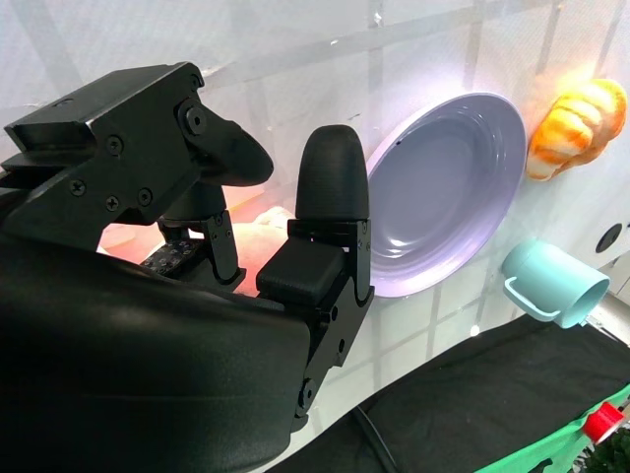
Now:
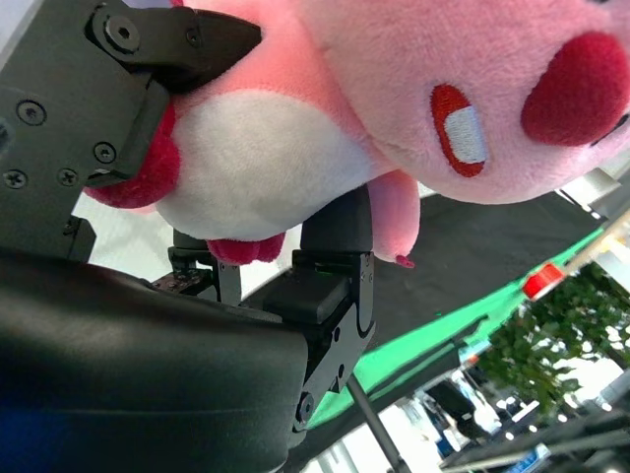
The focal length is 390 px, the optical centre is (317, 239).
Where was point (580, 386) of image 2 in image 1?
out of view
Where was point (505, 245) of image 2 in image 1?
[559, 382]
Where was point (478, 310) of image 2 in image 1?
[542, 452]
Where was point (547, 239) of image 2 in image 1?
[600, 377]
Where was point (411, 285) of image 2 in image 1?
[473, 420]
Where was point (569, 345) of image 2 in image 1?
out of view
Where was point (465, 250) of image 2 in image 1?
[520, 386]
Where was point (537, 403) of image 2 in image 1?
out of view
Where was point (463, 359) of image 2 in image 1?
out of view
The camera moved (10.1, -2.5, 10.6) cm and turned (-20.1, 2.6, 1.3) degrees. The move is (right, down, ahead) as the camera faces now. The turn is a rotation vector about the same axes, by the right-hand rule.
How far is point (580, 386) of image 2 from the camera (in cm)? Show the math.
In image 1: out of view, so can't triangulate
Depth by eye ≈ 352.2 cm
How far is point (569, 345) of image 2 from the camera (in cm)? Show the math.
In image 1: out of view, so can't triangulate
Depth by eye ≈ 355.8 cm
